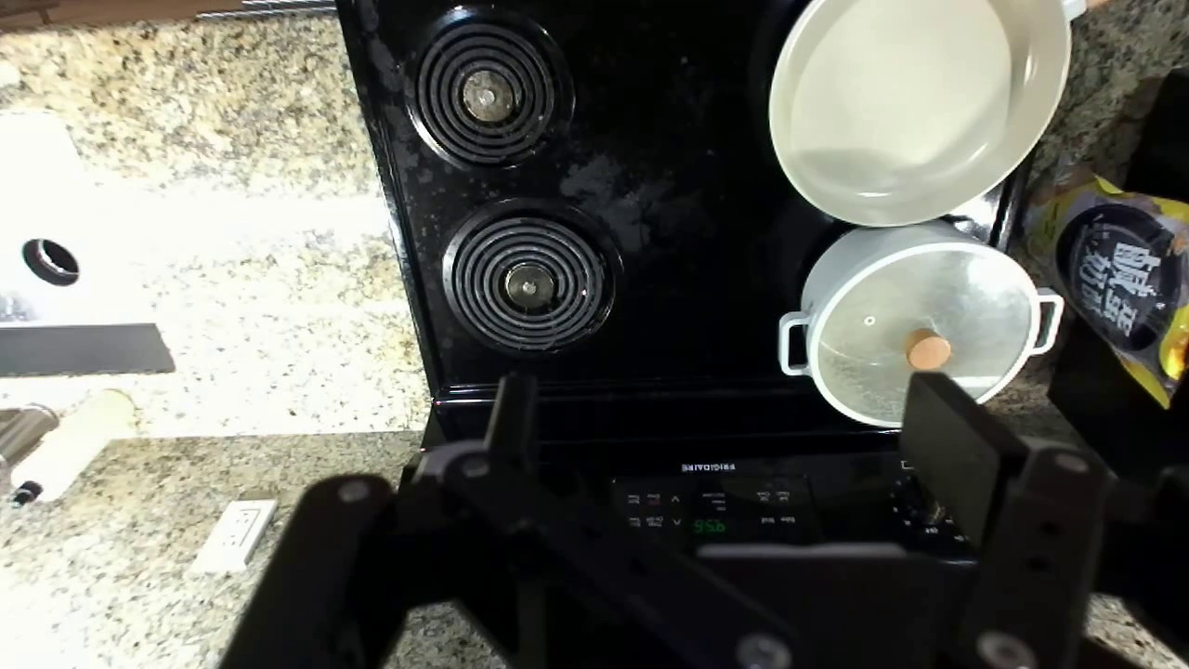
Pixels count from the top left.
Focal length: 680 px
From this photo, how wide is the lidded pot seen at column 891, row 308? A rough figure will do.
About 243 millimeters, judging by the image.

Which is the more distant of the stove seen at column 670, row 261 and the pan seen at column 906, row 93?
The stove is farther.

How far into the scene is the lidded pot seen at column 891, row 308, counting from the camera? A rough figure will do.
It's about 705 millimeters away.

